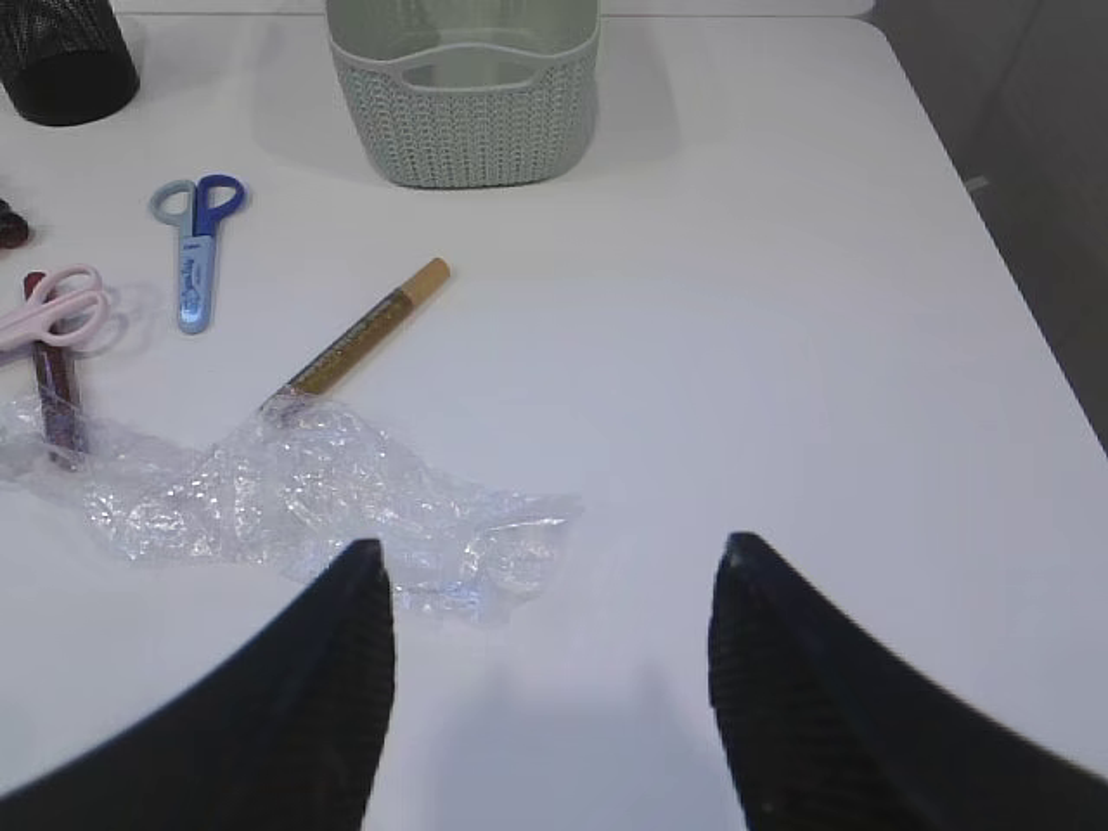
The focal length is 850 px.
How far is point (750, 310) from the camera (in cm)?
46.4
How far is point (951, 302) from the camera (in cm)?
47.2
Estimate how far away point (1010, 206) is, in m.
0.710
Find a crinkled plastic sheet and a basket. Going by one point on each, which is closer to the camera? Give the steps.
Crinkled plastic sheet: at (305, 480), depth ≈ 39.2 cm
Basket: at (471, 94), depth ≈ 45.9 cm
Depths: 39.2 < 45.9
Closer to the camera: crinkled plastic sheet
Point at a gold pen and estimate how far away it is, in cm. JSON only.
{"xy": [390, 312], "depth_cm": 44.5}
